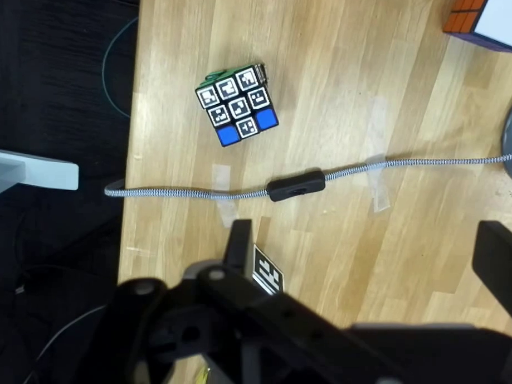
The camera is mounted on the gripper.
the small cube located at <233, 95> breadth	5.4 cm
